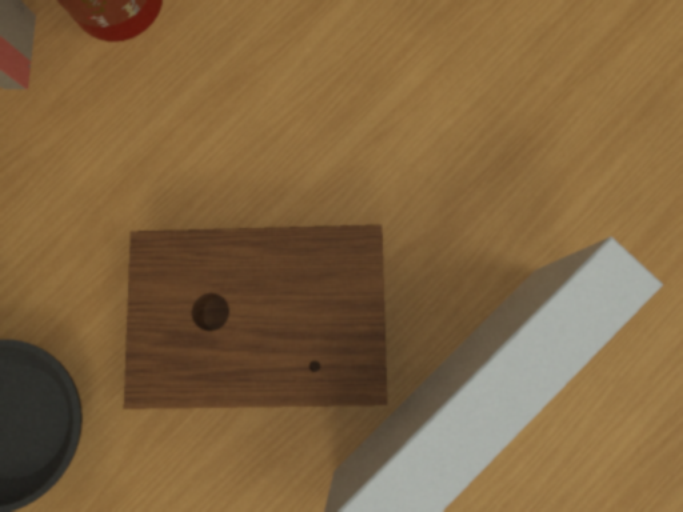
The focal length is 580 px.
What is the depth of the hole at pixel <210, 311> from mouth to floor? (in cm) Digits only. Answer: 1.8
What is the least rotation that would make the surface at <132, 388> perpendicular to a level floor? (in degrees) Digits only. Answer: 89
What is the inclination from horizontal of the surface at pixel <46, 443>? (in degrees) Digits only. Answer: 0
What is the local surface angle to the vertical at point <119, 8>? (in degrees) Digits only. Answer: 0
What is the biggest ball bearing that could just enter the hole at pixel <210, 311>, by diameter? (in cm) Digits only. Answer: 1.7
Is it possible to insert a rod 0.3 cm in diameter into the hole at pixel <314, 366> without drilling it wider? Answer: yes
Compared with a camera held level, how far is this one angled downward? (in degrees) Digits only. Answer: 81
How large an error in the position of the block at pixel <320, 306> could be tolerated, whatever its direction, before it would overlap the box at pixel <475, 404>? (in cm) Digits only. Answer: 0.7
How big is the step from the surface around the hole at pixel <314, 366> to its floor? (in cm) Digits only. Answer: 0.9
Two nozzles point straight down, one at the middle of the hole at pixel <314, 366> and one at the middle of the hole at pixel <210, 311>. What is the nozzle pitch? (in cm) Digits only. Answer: 5.1
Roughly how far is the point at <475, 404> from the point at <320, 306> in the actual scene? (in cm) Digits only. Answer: 8.6
